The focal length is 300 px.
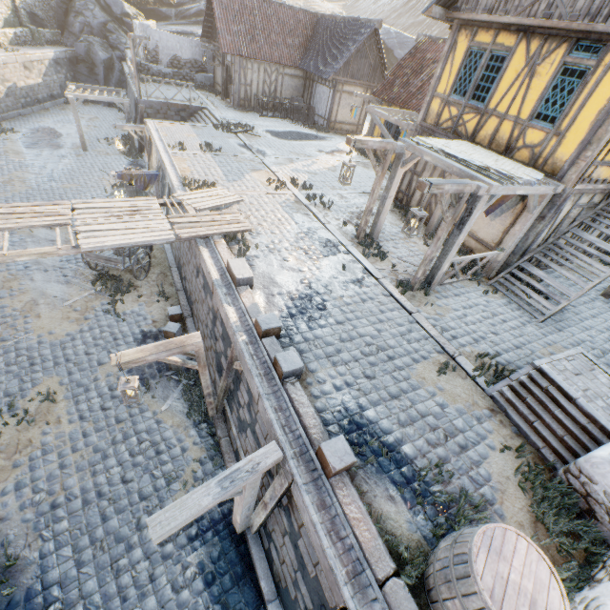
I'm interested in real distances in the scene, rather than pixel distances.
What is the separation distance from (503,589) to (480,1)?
520 inches

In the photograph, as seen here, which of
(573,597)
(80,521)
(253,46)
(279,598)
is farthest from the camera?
(253,46)

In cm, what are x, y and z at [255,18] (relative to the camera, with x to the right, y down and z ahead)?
(-325, -1899, 2022)

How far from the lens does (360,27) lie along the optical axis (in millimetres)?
18594

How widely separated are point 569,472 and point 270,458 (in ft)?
15.2

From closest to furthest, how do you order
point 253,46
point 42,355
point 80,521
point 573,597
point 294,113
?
point 573,597 < point 80,521 < point 42,355 < point 253,46 < point 294,113

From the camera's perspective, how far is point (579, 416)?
5.32 metres

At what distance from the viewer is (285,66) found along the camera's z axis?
21125 millimetres

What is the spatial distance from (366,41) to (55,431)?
79.6 ft

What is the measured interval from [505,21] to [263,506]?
13.2m

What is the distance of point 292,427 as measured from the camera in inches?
190

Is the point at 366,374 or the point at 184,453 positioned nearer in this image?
the point at 366,374

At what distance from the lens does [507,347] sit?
7.37 meters

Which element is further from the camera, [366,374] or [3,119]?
[3,119]

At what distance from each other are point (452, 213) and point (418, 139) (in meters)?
3.04

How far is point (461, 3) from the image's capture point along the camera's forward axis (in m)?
9.20

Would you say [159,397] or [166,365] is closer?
[159,397]

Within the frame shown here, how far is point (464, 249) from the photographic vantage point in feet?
34.5

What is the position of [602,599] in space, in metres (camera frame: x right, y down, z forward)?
(3.26, 3.23, 3.34)

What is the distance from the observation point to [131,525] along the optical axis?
20.2ft

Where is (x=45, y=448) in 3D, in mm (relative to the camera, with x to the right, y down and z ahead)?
(-5861, 3237, 6883)

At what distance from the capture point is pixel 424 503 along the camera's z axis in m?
4.20

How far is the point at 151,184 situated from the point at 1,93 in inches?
748
